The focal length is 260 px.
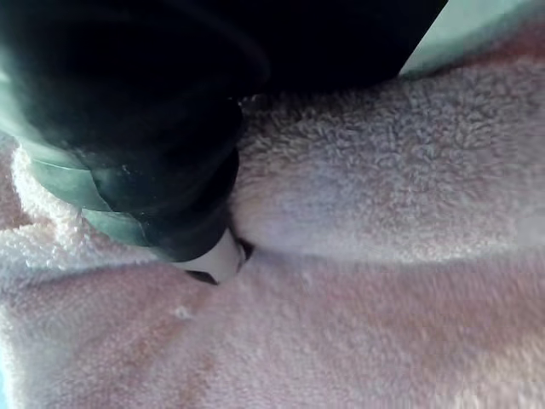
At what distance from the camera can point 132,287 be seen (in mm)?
102

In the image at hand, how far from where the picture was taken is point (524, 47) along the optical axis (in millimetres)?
68

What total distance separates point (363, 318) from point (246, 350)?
4.7 centimetres

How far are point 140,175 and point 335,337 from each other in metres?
0.09

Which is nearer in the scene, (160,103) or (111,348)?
(160,103)

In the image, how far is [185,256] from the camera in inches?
2.85

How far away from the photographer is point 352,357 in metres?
0.10

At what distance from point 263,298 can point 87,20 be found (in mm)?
96

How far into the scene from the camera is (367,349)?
0.09 metres

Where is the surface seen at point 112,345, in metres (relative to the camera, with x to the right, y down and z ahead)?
(-0.059, 0.051, 0.099)

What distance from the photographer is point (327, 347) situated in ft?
0.32

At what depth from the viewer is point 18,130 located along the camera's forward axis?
45 mm

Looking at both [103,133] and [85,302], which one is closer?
[103,133]

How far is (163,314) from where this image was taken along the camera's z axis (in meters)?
0.10

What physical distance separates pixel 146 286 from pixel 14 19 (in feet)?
0.30

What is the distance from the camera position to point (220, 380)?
10.0 cm

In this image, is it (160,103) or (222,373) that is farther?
(222,373)

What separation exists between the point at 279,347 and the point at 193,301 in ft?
0.13

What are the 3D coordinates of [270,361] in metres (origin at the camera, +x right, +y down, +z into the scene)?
(0.002, 0.057, 0.100)

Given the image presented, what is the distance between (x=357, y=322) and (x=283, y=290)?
0.03m

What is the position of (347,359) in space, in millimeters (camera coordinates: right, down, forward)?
(30, 54, 95)
